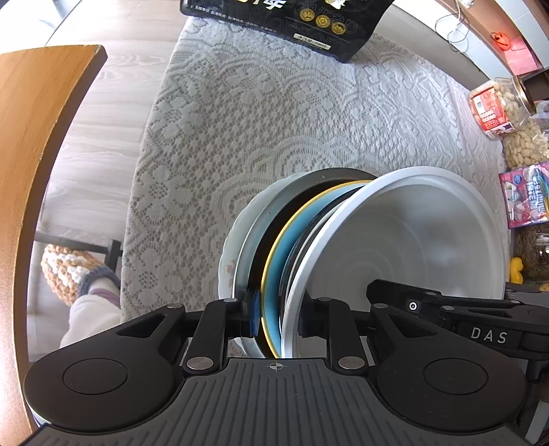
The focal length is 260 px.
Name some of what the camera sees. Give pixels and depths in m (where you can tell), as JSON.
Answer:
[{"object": "knitted slipper", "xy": [71, 274], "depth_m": 0.376}, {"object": "lace tablecloth", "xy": [274, 120]}, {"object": "blue plate", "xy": [280, 270]}, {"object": "pink packet", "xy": [527, 195]}, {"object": "wooden chair", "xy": [37, 137]}, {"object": "black snack bag", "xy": [284, 20], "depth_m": 0.232}]

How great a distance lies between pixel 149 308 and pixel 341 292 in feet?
0.551

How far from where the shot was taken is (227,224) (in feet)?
0.768

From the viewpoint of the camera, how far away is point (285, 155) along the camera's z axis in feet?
0.841

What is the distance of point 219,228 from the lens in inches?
9.10

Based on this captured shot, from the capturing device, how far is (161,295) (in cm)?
20.9

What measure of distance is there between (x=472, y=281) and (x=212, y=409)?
0.156 metres

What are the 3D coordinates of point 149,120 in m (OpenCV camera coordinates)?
(-0.129, -0.109, 0.223)

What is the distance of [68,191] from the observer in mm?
531

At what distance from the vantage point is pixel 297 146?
0.262 meters

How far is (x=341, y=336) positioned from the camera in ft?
0.236

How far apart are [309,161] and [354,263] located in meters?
0.142

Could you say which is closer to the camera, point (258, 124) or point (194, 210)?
point (194, 210)

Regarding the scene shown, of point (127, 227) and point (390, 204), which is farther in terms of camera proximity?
point (127, 227)

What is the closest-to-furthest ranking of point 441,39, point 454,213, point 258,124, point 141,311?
point 454,213 → point 141,311 → point 258,124 → point 441,39

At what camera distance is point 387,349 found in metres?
0.067

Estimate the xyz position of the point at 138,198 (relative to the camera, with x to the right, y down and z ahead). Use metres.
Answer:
(-0.126, -0.026, 0.213)

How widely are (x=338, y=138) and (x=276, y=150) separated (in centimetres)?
7.9
